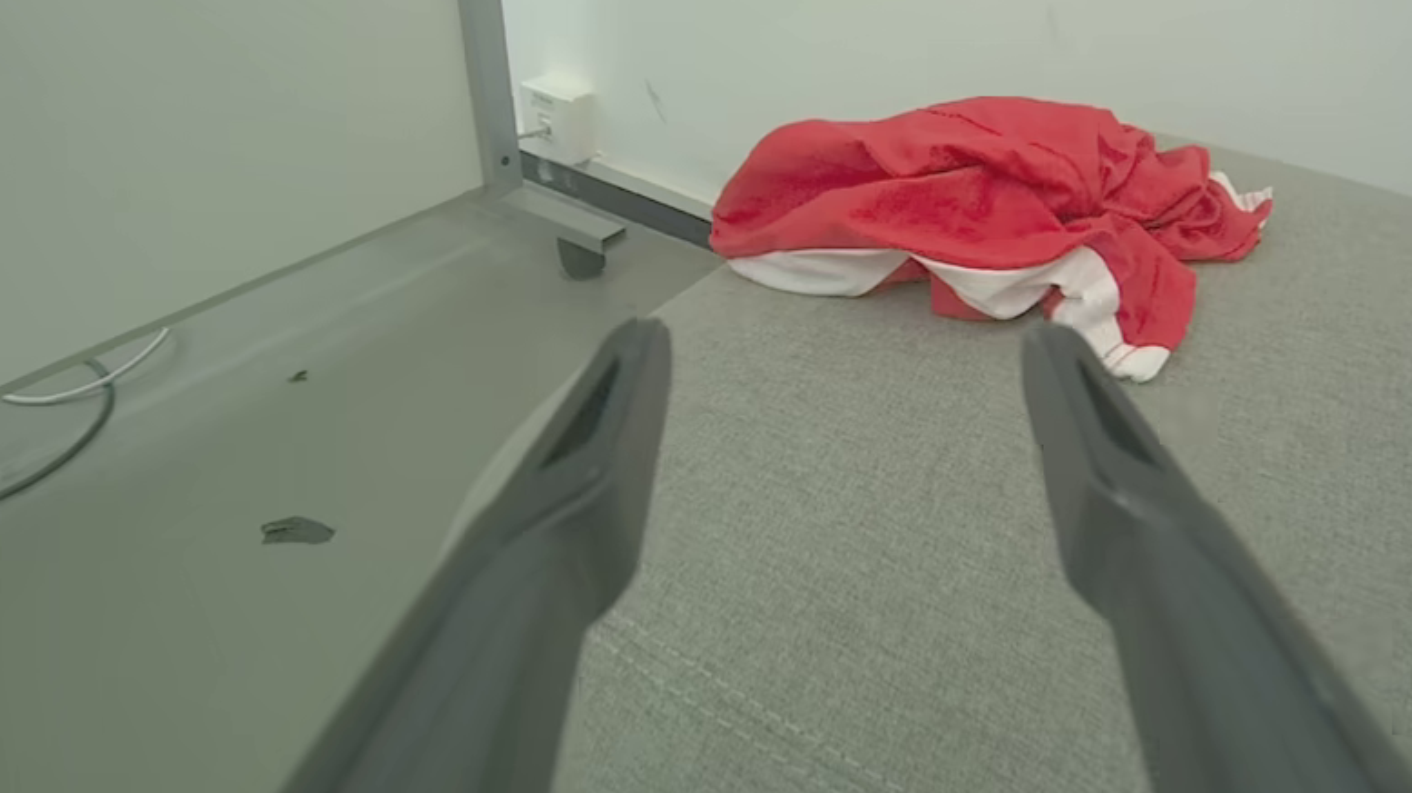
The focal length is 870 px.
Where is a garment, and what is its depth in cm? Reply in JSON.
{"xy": [984, 205], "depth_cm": 37.0}
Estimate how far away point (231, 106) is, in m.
0.753
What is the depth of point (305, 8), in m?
0.775
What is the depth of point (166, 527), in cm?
68.9
